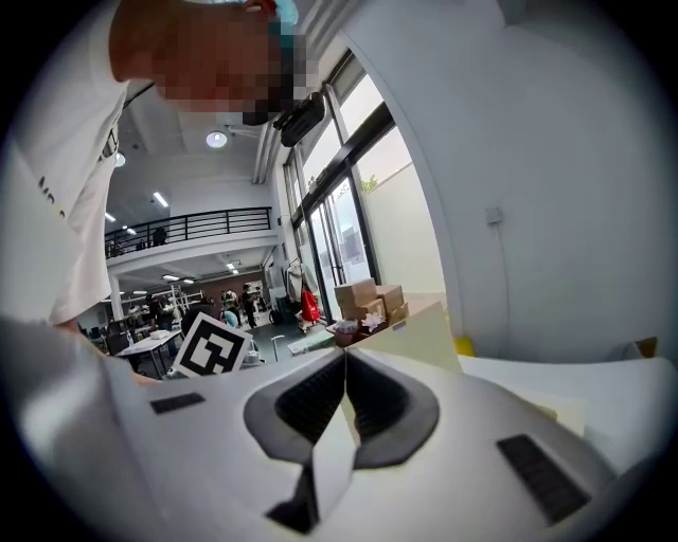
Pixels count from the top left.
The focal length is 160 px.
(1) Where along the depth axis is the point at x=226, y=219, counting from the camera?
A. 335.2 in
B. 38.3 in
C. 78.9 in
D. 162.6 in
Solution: D
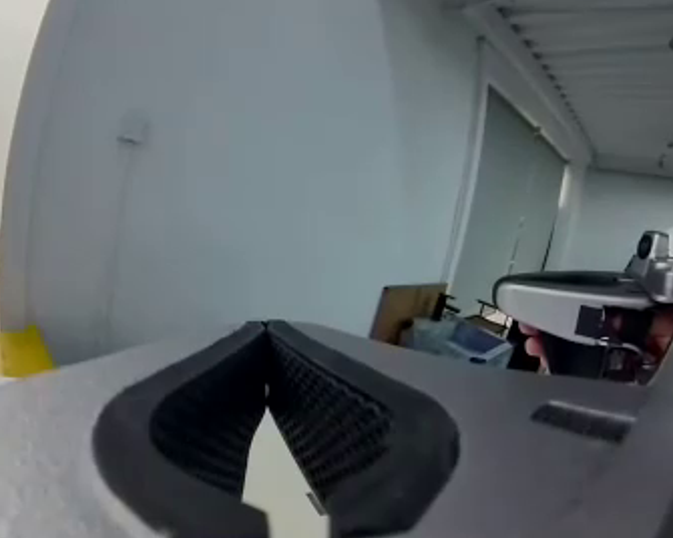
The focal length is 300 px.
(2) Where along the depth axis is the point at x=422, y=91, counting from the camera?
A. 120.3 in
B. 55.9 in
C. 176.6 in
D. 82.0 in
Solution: B
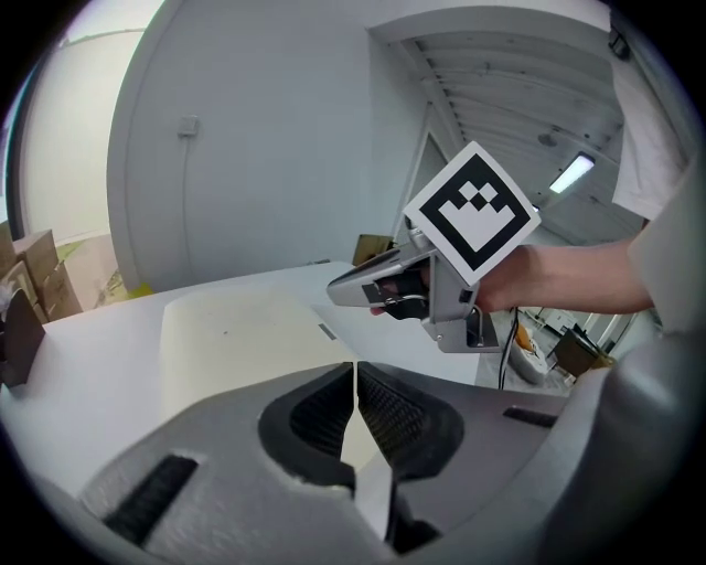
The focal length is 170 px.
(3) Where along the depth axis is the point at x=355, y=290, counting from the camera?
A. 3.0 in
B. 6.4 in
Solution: B
